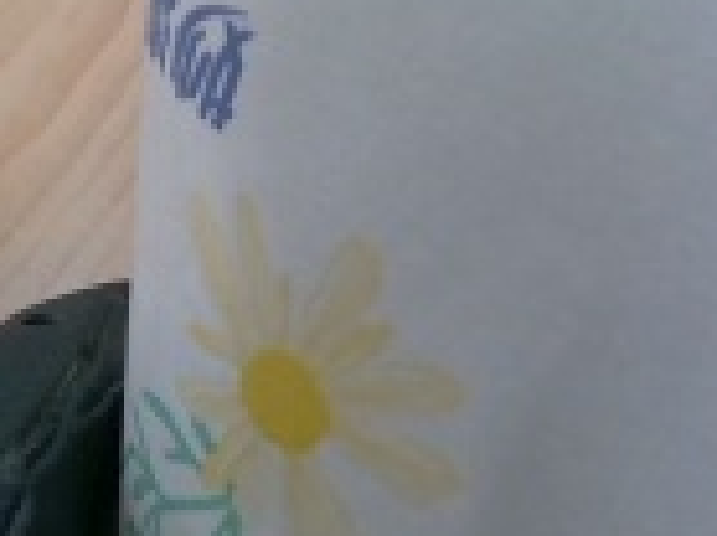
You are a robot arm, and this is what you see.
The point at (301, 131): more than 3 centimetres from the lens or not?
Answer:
yep
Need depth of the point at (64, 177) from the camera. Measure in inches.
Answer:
approx. 11 inches
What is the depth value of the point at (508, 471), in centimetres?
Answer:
approx. 6 centimetres
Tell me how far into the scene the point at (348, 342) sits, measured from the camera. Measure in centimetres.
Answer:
approx. 6 centimetres
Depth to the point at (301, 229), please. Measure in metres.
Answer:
approx. 0.06 metres
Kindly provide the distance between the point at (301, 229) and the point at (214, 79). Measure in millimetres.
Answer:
approx. 10 millimetres
